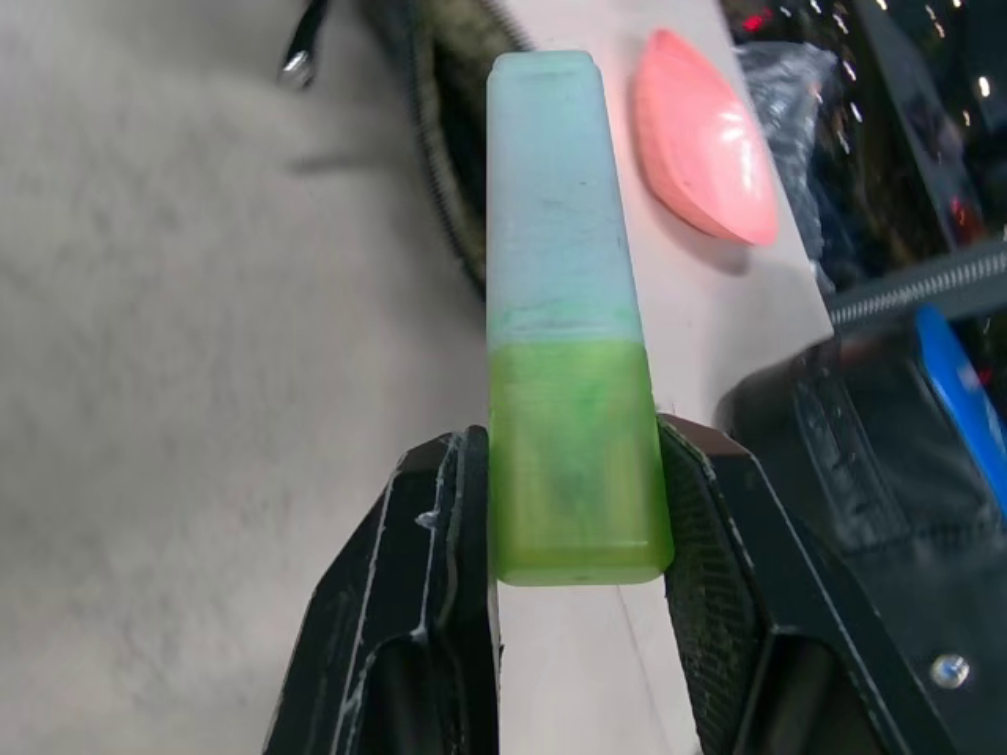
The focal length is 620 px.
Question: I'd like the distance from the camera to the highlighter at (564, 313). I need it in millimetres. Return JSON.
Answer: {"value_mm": 100}

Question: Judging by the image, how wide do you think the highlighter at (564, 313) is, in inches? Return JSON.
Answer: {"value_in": 1.0}

